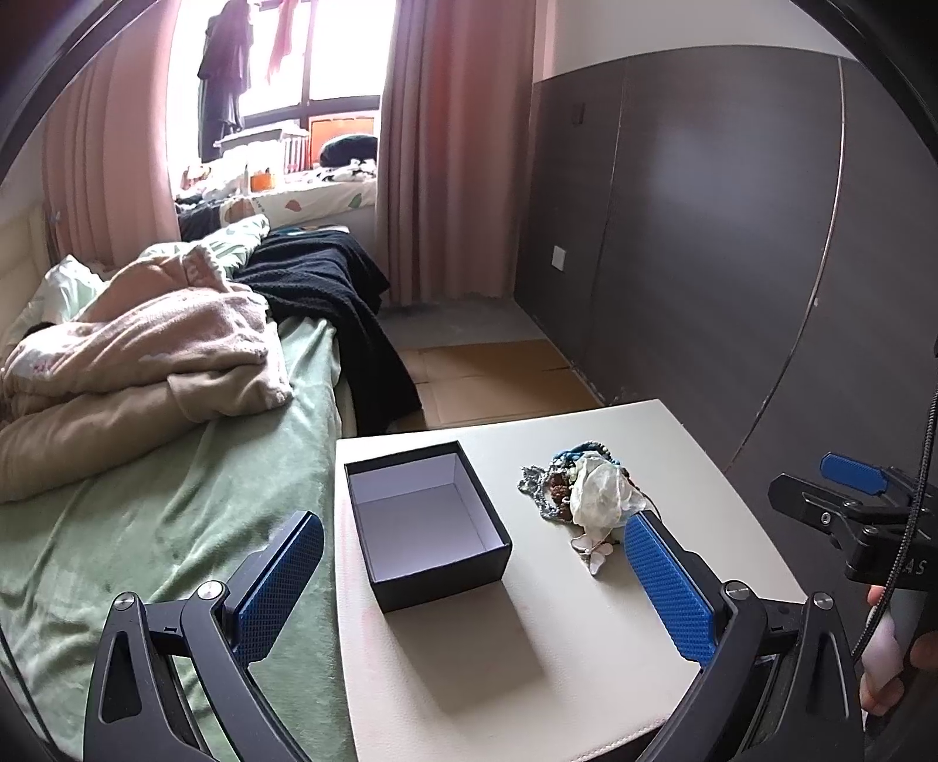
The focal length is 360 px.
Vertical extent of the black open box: 0.058 m.
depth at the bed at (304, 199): 1.291 m.
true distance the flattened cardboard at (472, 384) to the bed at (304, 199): 1.133 m.
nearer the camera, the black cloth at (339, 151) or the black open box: The black open box.
